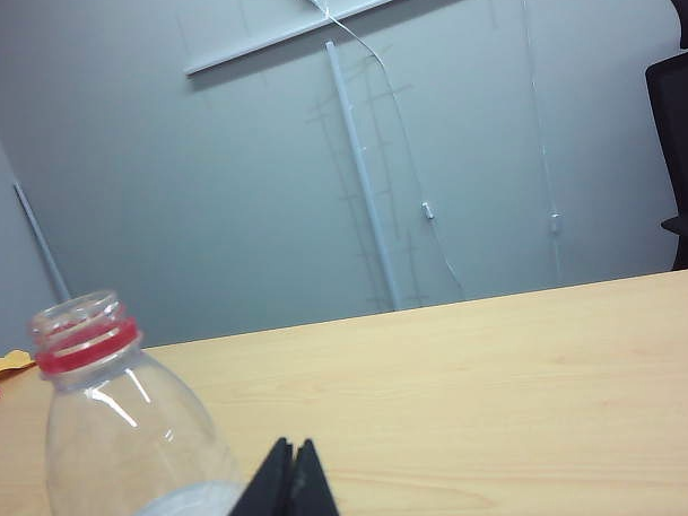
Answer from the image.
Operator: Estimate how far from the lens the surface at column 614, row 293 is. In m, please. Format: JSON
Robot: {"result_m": 0.60}
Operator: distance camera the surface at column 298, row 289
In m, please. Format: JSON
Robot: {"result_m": 2.13}
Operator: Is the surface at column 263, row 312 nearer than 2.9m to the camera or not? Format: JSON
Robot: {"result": true}
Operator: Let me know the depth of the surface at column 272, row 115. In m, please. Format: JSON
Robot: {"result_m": 1.94}
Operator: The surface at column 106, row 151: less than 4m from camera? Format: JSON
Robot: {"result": true}
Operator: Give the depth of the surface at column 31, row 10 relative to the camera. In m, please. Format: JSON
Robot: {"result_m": 2.09}
